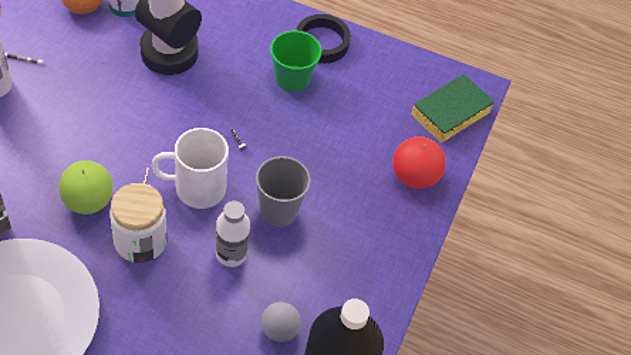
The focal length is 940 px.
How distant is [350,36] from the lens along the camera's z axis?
5.535 feet

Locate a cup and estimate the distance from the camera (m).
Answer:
(282,185), 1.487 m

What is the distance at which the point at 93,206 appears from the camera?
1412 millimetres

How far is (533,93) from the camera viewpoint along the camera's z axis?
2.534m

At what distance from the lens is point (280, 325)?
1.331 m

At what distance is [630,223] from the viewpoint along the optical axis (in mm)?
2335

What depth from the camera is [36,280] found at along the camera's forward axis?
137.8 cm

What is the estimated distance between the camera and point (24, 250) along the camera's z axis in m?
1.389

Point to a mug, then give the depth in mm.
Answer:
(198, 155), 1496 mm

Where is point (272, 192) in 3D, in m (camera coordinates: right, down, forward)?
(-0.068, 0.024, 1.495)

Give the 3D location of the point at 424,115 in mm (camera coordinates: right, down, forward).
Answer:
(179, -103, 1602)

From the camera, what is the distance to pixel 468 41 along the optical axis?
261.4 cm

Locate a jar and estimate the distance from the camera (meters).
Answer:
(138, 222), 1.332 meters
